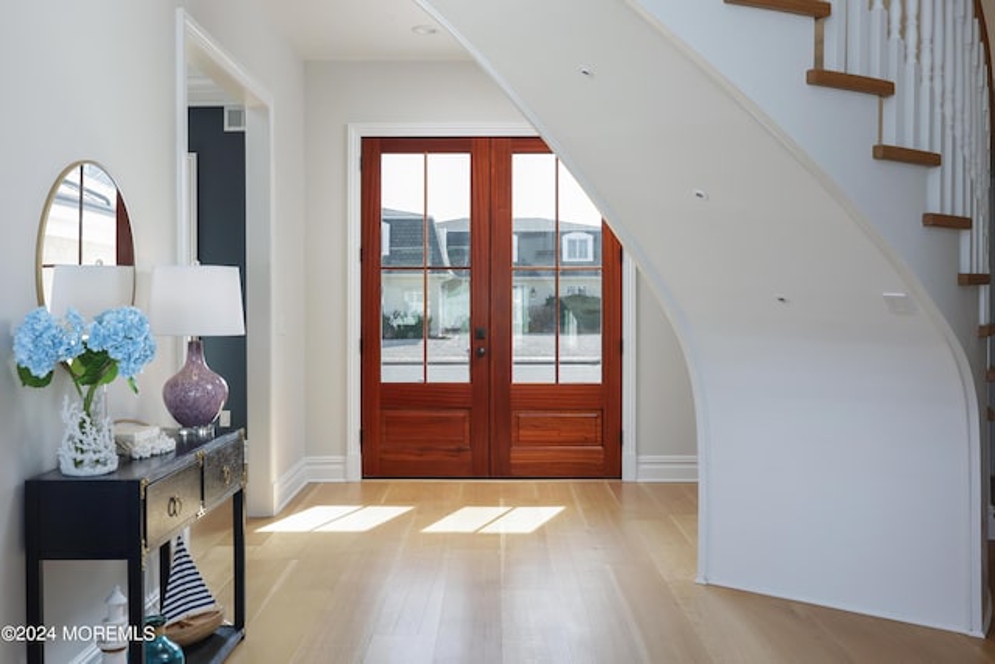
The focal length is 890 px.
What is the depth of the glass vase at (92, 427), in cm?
232.4
